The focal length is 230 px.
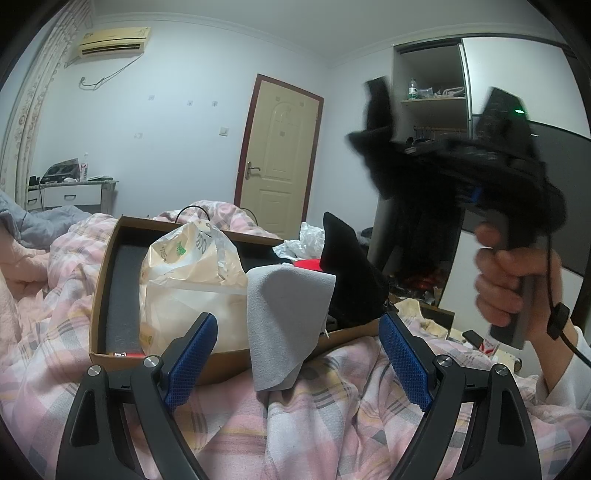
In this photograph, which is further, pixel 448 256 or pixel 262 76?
pixel 262 76

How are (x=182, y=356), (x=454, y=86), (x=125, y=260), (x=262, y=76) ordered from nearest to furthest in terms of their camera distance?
(x=182, y=356) → (x=125, y=260) → (x=454, y=86) → (x=262, y=76)

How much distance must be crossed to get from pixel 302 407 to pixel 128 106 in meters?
2.415

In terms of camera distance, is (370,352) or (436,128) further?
(436,128)

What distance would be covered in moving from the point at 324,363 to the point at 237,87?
2.526 m

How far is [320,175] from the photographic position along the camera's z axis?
100.98 inches

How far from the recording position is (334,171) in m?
2.366

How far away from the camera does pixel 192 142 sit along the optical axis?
1808 millimetres

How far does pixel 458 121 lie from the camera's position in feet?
3.248

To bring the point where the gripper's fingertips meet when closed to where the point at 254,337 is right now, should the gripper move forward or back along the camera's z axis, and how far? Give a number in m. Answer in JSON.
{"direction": "back", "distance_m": 0.020}

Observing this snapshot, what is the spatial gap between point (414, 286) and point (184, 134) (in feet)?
7.613

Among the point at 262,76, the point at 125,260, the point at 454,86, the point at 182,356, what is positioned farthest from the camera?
the point at 262,76

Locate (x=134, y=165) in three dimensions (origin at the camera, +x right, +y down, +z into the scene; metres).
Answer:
(-1.480, -0.777, 1.551)

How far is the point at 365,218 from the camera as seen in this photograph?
6.655 ft

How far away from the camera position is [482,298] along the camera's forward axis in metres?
0.129

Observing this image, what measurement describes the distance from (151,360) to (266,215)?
2.471m

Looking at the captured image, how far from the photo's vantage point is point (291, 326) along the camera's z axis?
0.398 ft

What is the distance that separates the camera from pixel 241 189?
2.237 meters

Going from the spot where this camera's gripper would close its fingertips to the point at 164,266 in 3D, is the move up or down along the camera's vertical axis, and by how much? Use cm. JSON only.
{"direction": "up", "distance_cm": 2.2}

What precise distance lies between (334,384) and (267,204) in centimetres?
241.3

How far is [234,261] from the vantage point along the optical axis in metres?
0.140

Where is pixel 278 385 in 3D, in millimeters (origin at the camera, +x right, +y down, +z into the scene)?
(-11, 80, 117)

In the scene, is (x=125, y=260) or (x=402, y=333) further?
(x=125, y=260)

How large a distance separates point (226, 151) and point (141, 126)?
3.018 feet

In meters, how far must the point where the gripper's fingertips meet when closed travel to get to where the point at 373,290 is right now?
0.096

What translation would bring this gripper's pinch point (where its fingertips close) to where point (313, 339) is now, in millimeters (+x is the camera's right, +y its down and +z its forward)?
(10, 20, 2)

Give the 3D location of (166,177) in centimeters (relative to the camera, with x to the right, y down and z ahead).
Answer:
(-122.3, -68.1, 177.3)
